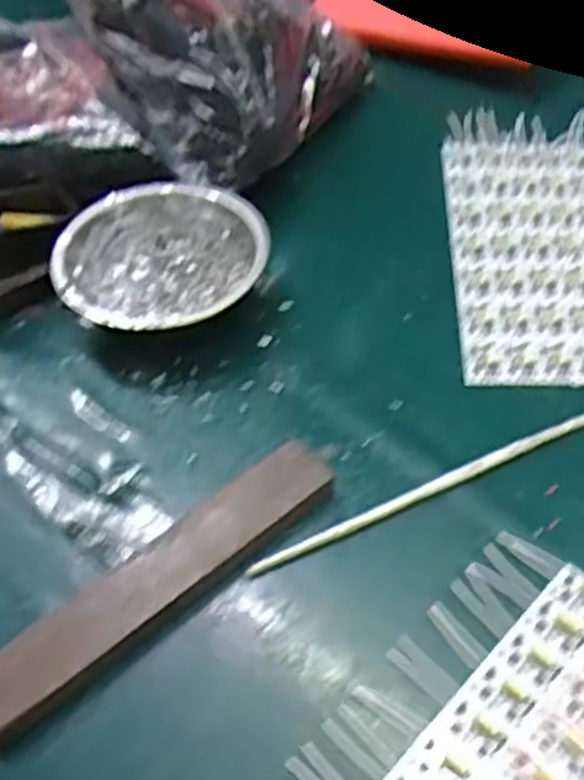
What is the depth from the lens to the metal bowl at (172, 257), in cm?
49.0
